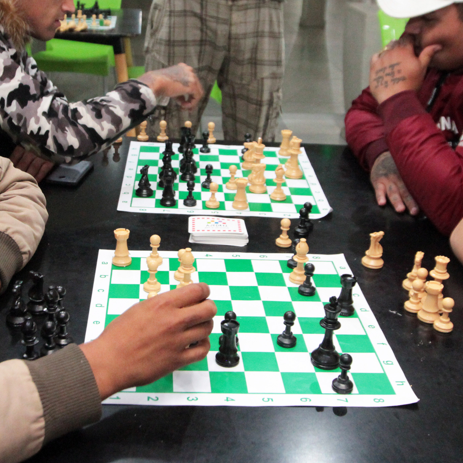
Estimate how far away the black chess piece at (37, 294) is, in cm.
123.9
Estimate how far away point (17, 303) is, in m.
1.18
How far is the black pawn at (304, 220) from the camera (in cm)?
156.1
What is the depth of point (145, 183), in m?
1.74
